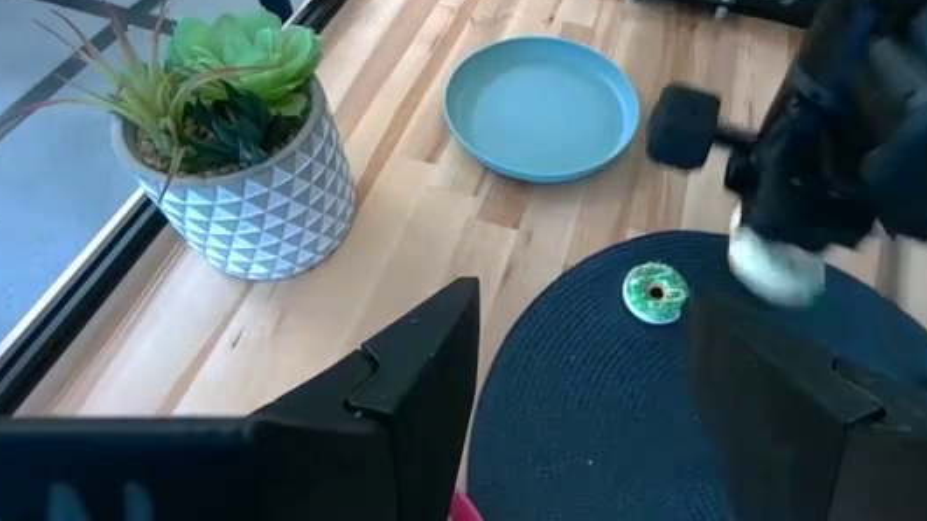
<question>teleop check: sideways distance from claw to the green-frosted donut in mm? Digits only. Positive means right.</question>
<answer>82</answer>
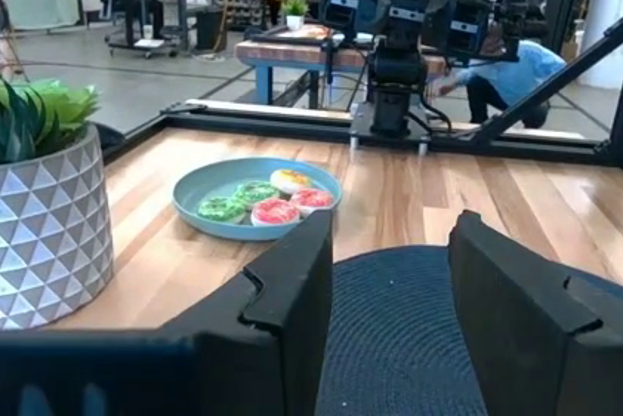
<question>teleop check: sideways distance from claw to the green-frosted donut at 219,209 in mm? Digits only. Positive means right.</question>
<answer>-153</answer>
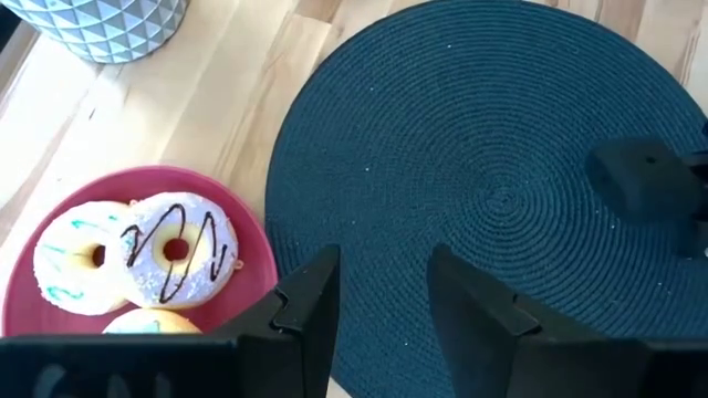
<question>teleop check: sideways distance from claw to the red plate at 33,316 in mm? Digits only. Count right as positive.</question>
<answer>-249</answer>
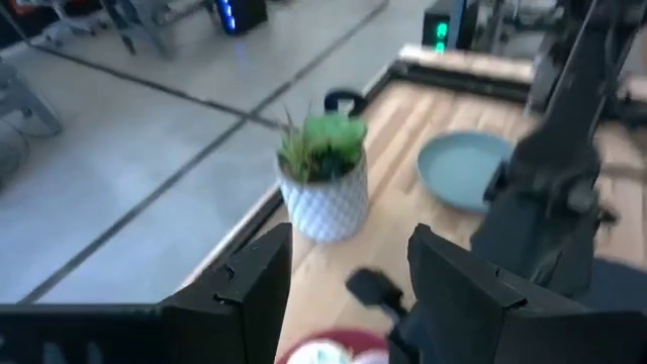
<question>teleop check: sideways distance from claw to the red plate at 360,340 in mm? Digits only. Positive means right.</question>
<answer>31</answer>
